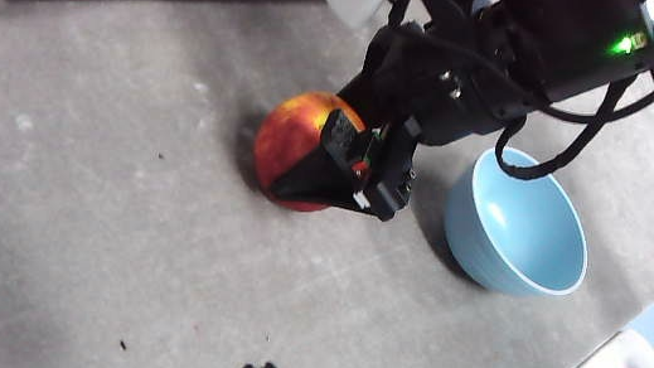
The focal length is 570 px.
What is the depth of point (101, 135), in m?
0.348
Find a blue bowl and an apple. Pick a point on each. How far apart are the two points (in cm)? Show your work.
Blue bowl: at (516, 222), depth ≈ 49.5 cm
Apple: at (295, 139), depth ≈ 35.5 cm
Offset across the image ≈ 20.4 cm
Depth offset = 49.5 − 35.5 = 14.0 cm
Total distance = √(offset across the image² + depth offset²) = √(20.4² + 14.0²) = 24.7 cm
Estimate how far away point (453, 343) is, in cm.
42.6
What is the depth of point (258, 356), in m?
0.342
